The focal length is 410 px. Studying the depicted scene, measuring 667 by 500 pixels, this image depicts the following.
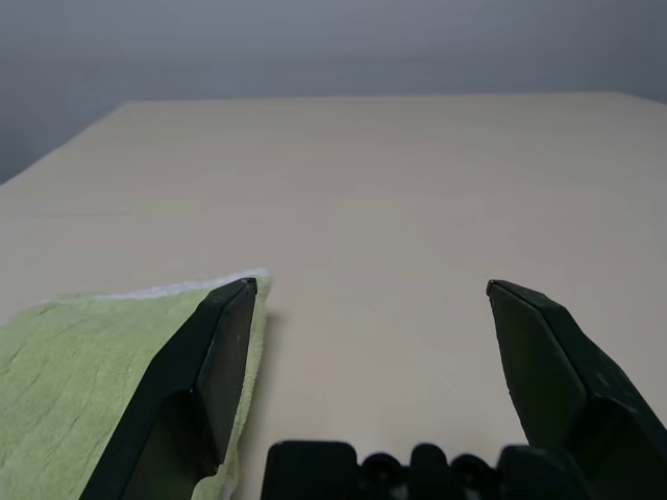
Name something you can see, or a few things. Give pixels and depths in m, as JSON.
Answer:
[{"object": "folded light green towel", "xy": [95, 365], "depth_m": 0.212}]

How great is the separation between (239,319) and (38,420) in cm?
14.9

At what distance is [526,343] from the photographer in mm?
95

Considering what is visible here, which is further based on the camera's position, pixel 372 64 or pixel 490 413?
pixel 372 64

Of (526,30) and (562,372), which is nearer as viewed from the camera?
(562,372)

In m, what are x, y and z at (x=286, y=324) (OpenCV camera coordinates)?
(-0.032, 0.049, 0.279)

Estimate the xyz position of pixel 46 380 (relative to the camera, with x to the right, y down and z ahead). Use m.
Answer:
(-0.143, 0.064, 0.201)

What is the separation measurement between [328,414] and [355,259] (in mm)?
149

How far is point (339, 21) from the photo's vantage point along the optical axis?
2.443 ft

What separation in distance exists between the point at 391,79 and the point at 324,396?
28.42 inches

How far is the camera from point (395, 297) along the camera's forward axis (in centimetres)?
30.6

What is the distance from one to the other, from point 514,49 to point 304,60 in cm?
40.4

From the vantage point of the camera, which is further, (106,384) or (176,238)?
(176,238)

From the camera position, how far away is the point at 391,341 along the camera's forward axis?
26.9 cm

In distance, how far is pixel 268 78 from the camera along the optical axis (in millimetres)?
816

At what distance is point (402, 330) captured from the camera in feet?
0.908

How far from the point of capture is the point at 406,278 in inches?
12.74

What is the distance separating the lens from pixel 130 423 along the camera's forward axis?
66mm
